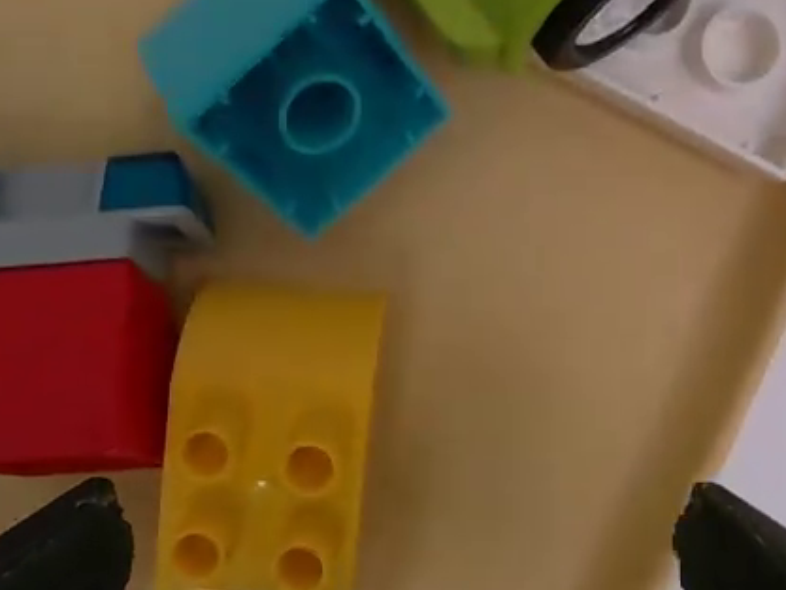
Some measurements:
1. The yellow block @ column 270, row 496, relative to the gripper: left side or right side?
left
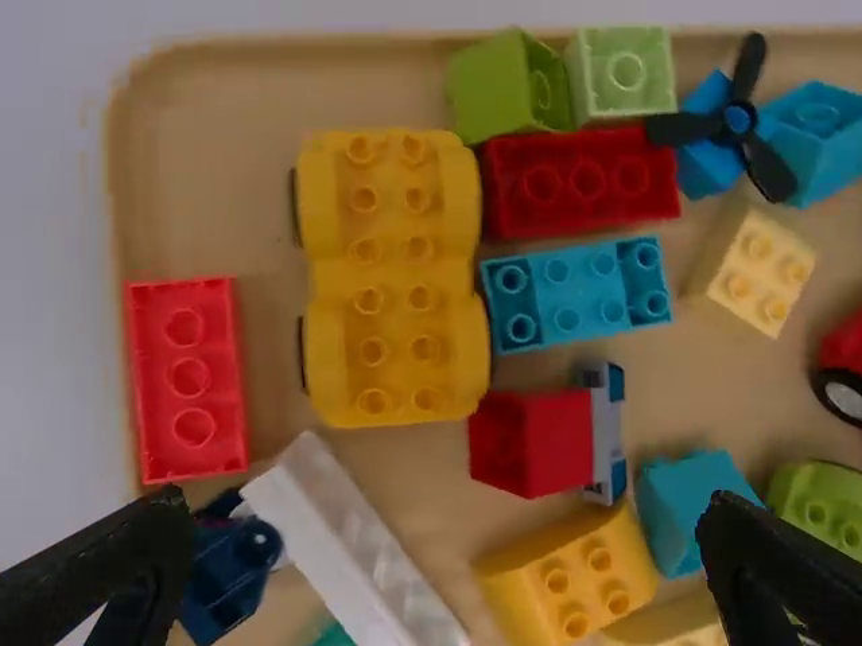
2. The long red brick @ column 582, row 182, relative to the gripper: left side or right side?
right
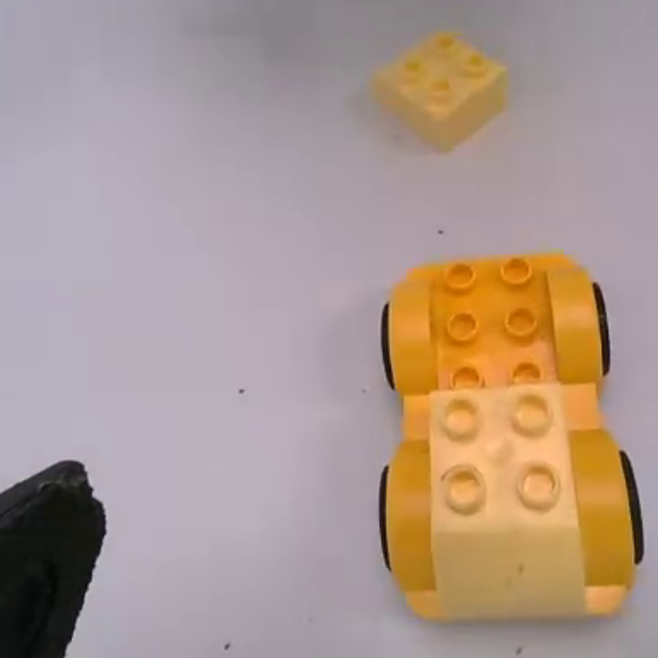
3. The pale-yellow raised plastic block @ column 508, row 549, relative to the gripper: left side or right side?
right
